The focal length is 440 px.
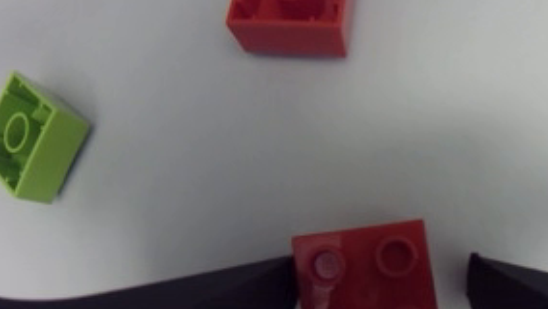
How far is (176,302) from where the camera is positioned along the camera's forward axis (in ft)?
0.235

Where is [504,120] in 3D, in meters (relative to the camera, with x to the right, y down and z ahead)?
(0.065, -0.010, 0.112)

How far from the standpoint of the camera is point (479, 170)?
4.37 inches

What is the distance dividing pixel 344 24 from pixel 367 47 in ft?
0.066

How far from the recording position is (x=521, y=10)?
117 mm

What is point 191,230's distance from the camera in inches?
5.07

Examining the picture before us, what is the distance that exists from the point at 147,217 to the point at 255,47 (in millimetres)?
61

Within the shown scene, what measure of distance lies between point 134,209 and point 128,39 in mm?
60

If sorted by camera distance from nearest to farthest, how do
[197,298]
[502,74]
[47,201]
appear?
[197,298]
[502,74]
[47,201]

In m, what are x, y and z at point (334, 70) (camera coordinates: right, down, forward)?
(0.018, -0.025, 0.128)

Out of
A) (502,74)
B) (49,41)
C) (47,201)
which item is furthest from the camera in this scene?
(49,41)

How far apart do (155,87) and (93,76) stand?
1.15 inches

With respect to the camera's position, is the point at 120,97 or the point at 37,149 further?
the point at 120,97

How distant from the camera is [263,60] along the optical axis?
0.134 m

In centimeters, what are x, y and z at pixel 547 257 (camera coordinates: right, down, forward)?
(7.3, 2.9, 10.1)

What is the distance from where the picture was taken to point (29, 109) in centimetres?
14.2

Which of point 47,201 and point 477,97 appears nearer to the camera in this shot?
point 477,97

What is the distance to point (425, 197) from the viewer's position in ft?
0.373

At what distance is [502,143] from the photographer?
11.1 cm

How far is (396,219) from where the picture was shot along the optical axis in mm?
114

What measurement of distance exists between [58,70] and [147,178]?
0.064m

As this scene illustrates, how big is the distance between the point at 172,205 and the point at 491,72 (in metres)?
0.104
